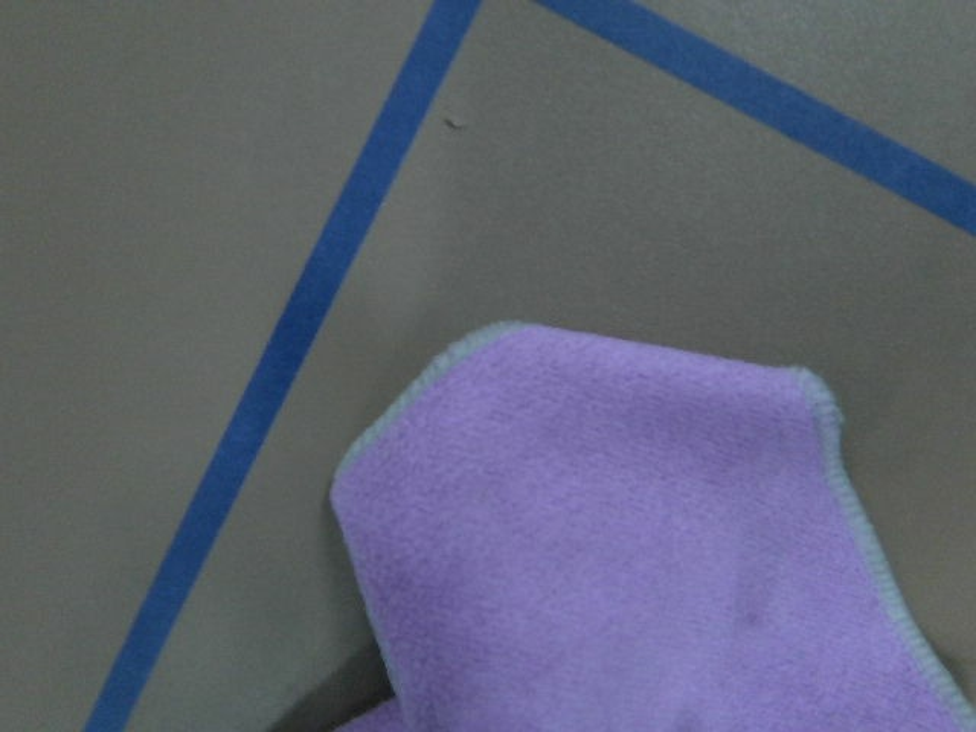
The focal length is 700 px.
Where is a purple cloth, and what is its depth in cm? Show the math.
Pixel: (607, 534)
Endpoints: (342, 529), (870, 529)
Size in pixels = 870 - 342 = 528 px
True size ≈ 12.8 cm
Depth = focal length · true size / size in pixels = 700 · 12.8 / 528 = 17.0 cm
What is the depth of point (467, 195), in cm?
16.9
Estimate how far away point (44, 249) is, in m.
0.17
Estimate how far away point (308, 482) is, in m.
0.18
